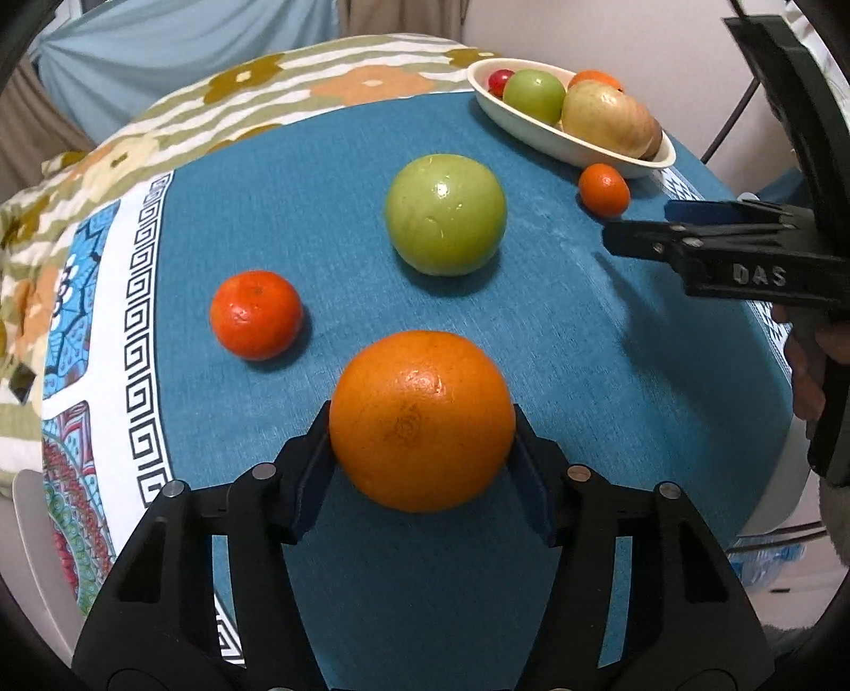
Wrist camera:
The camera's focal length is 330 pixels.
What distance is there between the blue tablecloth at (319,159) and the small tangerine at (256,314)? about 14.2cm
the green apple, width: about 5.2cm
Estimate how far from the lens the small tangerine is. about 11.3cm
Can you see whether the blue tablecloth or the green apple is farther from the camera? the blue tablecloth
